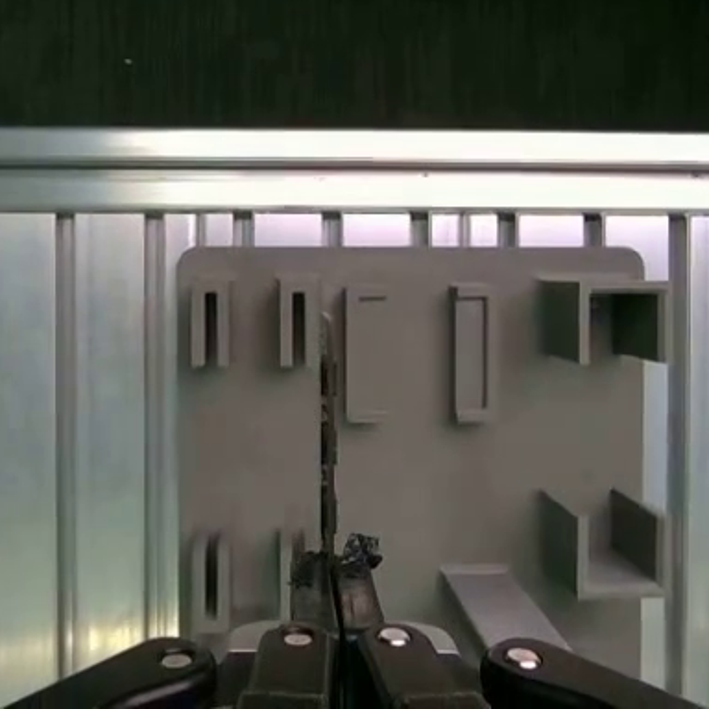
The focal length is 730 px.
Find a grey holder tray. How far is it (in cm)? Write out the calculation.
Pixel: (492, 362)
Opposite edges: (181, 459), (641, 459)
Size in pixels = 641 - 181 = 460 px
True size ~ 20.4 cm
Distance from the camera = focal length * true size / size in pixels = 730 * 20.4 / 460 = 32.4 cm
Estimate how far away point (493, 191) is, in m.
0.330
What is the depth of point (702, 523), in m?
0.334
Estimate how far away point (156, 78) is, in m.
1.123
